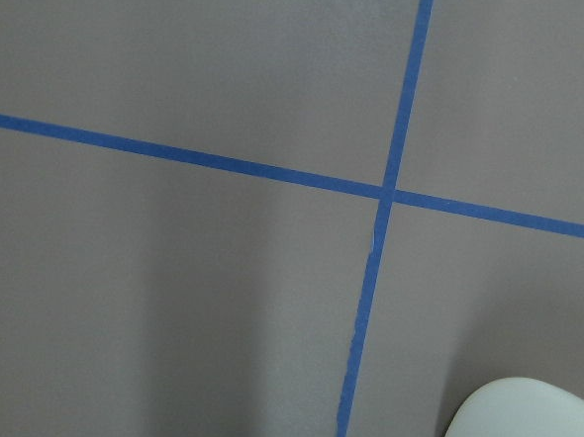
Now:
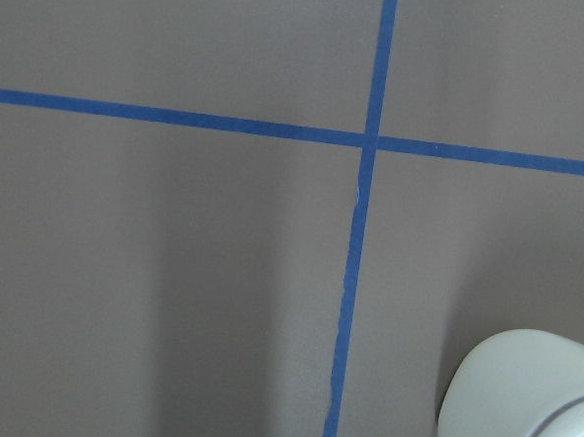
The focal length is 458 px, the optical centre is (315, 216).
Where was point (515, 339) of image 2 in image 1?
[512, 388]
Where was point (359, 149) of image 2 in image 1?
[376, 201]
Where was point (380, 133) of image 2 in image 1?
[397, 187]
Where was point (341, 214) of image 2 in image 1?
[356, 260]
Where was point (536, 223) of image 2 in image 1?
[537, 279]
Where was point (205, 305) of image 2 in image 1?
[221, 339]
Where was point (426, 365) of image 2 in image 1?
[427, 406]
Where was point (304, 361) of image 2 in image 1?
[312, 397]
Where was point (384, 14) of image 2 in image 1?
[407, 77]
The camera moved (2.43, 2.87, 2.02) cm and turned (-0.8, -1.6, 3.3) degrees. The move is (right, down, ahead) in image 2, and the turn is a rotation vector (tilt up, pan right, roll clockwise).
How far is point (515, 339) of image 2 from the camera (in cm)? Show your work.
In image 1: (512, 388)
Lens distortion: small
With the camera's turn undone = (512, 388) rotated by (0.8, 1.6, -3.3) degrees = (536, 371)
Disparity in y = 371 − 339 = 32 px
Pixels from centre = 371 − 216 = 155 px
Depth = (focal length × move down − pixels from centre × move ahead) ÷ disparity = (458 × 2.87 − 155 × 2.02) ÷ 32 = (1314.46 − 313.1) ÷ 32 = 1001.36 ÷ 32 = 31.3 cm
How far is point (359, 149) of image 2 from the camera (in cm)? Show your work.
In image 1: (376, 201)
Lens distortion: small
With the camera's turn undone = (376, 201) rotated by (0.8, 1.6, -3.3) degrees = (388, 191)
Disparity in y = 191 − 149 = 42 px
Pixels from centre = 191 − 216 = -25 px
Depth = (focal length × move down − pixels from centre × move ahead) ÷ disparity = (458 × 2.87 − (-25) × 2.02) ÷ 42 = (1314.46 − (-50.5)) ÷ 42 = 1364.96 ÷ 42 = 32.5 cm
